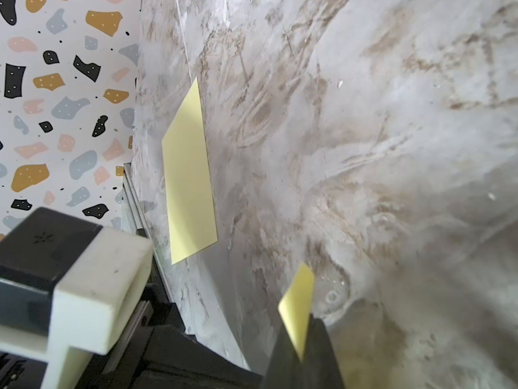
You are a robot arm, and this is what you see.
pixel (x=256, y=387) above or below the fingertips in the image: below
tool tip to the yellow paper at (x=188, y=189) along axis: 20.9 cm
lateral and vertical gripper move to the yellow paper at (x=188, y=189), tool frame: left 11.9 cm; down 8.4 cm
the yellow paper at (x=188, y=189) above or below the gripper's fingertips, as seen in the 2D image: above
